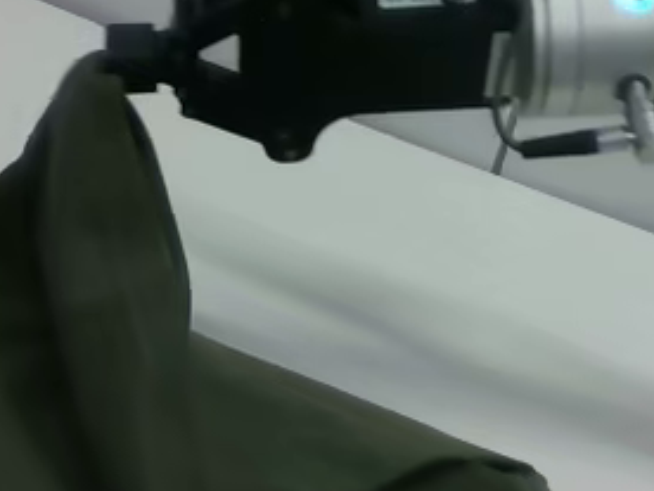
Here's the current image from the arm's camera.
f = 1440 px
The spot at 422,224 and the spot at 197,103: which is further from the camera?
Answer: the spot at 422,224
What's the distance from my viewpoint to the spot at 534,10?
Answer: 49.3 cm
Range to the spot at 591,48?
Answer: 49.2 cm
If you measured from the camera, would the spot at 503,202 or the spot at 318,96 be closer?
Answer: the spot at 318,96
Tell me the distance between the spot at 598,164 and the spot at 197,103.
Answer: 40.2 cm
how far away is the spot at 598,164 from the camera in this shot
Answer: 87.5 cm
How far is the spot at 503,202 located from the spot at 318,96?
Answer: 34.5 cm
